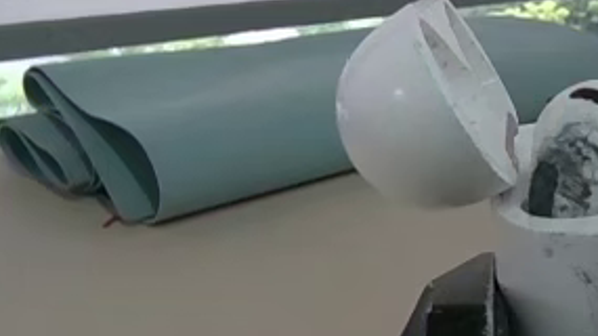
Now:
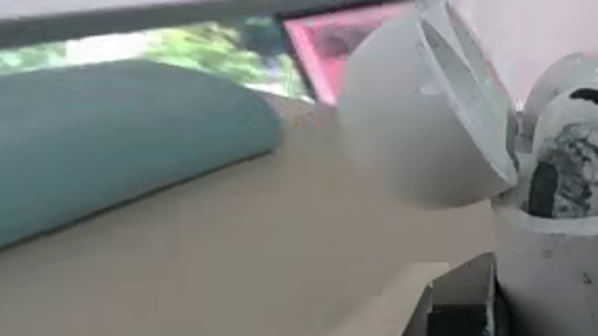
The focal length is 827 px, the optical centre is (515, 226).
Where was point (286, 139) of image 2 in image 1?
out of view
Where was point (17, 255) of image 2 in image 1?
hidden
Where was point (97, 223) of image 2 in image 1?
hidden
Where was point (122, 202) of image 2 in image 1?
hidden
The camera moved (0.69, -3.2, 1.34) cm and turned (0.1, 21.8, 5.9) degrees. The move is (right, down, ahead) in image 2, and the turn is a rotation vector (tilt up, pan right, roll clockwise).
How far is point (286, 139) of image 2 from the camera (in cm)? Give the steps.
In image 1: out of view, so can't triangulate
Depth ~ 61.8 cm
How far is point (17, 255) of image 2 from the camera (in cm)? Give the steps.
In image 1: hidden, so can't triangulate
Depth ~ 41.1 cm
